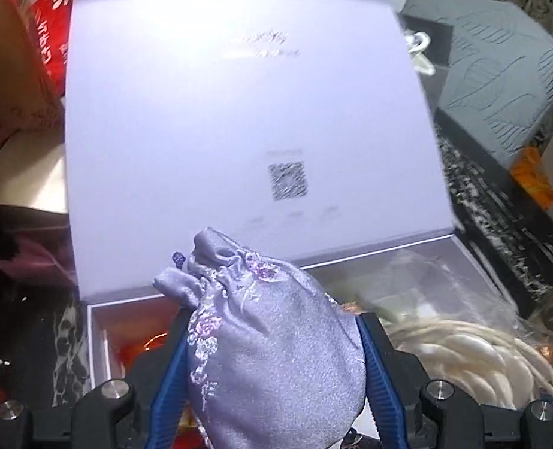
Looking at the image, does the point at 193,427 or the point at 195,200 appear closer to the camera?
the point at 193,427

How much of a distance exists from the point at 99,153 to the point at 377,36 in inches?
7.43

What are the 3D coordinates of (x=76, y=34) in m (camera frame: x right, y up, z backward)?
(-0.111, 0.106, -0.163)

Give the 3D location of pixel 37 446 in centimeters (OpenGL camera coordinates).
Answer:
(-5.4, -5.0, -5.9)

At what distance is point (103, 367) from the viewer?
0.480 feet

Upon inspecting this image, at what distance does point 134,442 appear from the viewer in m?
0.064

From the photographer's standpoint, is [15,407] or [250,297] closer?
[15,407]

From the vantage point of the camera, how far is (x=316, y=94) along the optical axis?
0.199 m

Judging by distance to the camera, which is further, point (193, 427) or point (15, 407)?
point (193, 427)

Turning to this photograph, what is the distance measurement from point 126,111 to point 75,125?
0.089 feet

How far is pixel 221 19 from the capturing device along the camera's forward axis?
18.8cm

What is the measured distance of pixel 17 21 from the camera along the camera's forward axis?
4.88 inches

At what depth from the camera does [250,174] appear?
0.182 m

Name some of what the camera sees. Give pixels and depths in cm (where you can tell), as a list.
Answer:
- bagged cord (460, 357)
- open lilac box (448, 245): 22.2 cm
- lavender embroidered drawstring pouch (269, 357): 9.2 cm

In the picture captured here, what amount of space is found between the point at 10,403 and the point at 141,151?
13.1cm

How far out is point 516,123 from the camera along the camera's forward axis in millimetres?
493

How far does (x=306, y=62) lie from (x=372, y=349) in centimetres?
16.7

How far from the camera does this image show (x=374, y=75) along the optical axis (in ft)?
0.701
